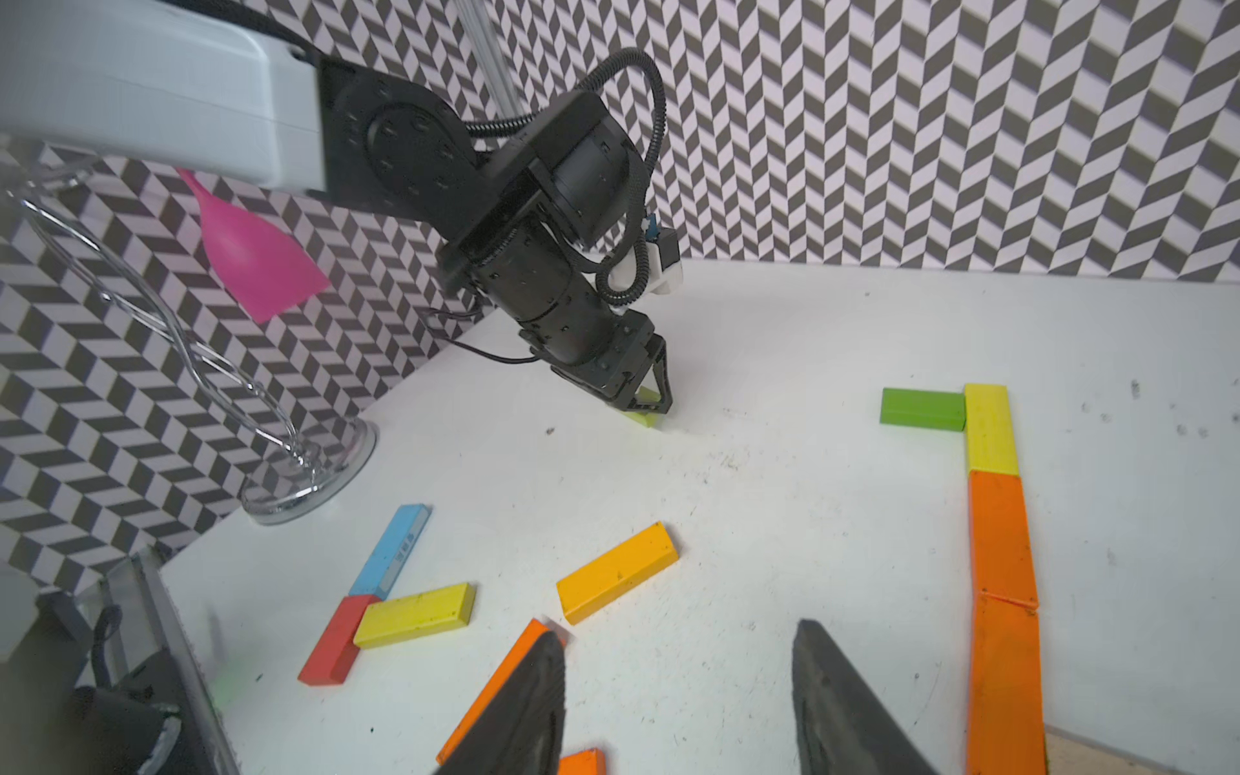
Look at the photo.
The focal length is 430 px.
Tell me the distance from the viewpoint to the orange block at x=996, y=493.
A) 3.4 inches
B) 6.2 inches
C) 11.3 inches
C
Determine the physical width of the orange block at x=996, y=493.
A) 2.3 inches
B) 1.4 inches
B
how far away is the green block at x=910, y=407 from the orange block at x=996, y=493
A) 12.2 inches
B) 3.3 inches
C) 6.3 inches
B
Length of the orange block at x=996, y=493?
A) 1.5 inches
B) 2.2 inches
C) 3.3 inches
C
